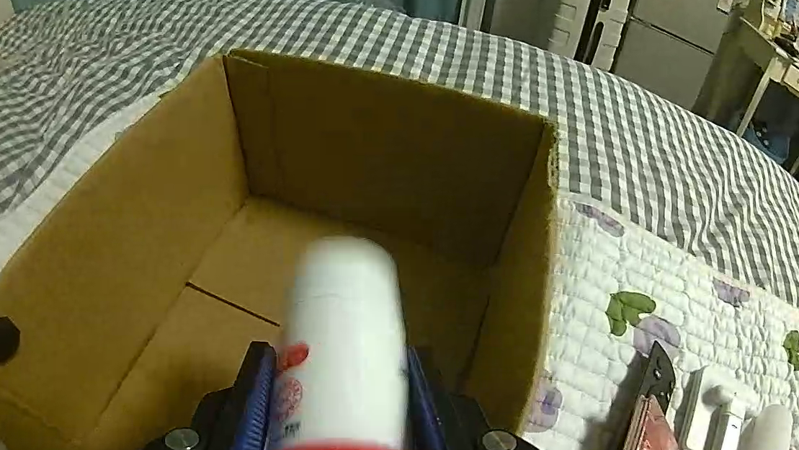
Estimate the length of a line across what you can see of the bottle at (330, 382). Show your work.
Physical size ≈ 3.2 cm
Opposite edges: (274, 382), (408, 382)
Size in pixels = 408 - 274 = 134 px
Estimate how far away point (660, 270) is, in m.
0.268
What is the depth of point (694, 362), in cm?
22.7
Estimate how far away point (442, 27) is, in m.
0.473
